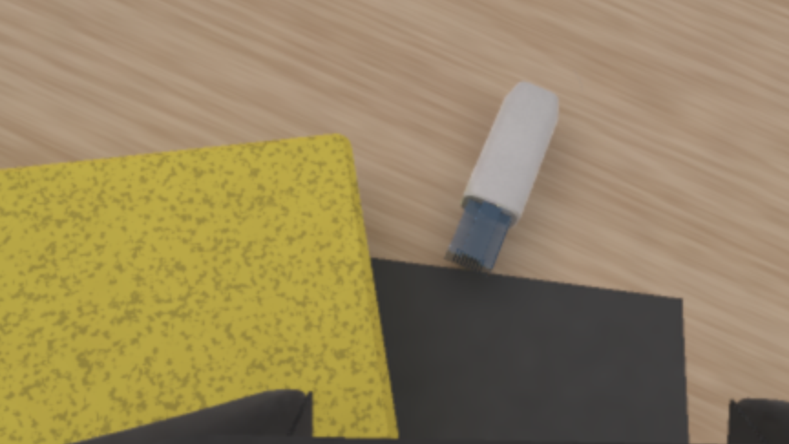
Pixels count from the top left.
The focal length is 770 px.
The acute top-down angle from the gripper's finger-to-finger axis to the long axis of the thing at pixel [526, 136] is 70°.
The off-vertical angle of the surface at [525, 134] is 90°.
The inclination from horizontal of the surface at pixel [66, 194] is 0°.
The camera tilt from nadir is 21°.
